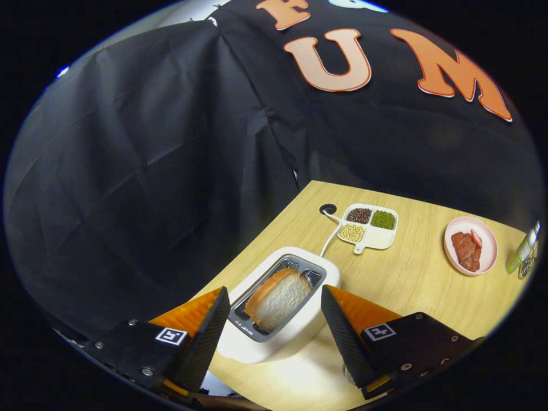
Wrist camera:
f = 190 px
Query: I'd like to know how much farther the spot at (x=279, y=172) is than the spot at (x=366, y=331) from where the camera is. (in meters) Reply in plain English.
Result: The spot at (x=279, y=172) sits deeper in the scene than the spot at (x=366, y=331), by 0.954 meters.
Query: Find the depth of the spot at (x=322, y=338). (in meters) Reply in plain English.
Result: From where the picture was taken, the spot at (x=322, y=338) is about 0.263 meters away.
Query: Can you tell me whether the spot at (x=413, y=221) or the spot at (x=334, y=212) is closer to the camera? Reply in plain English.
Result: The nearer to the camera, of the spot at (x=413, y=221) and the spot at (x=334, y=212), is the spot at (x=413, y=221).
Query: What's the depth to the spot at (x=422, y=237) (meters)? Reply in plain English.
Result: The spot at (x=422, y=237) has a depth from the camera of 0.372 meters.
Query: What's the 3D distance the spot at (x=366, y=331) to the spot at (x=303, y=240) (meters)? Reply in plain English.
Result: The distance separating the spot at (x=366, y=331) and the spot at (x=303, y=240) is roughly 0.459 meters.
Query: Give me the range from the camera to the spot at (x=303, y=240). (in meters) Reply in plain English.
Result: From where the picture was taken, the spot at (x=303, y=240) is about 0.517 meters away.
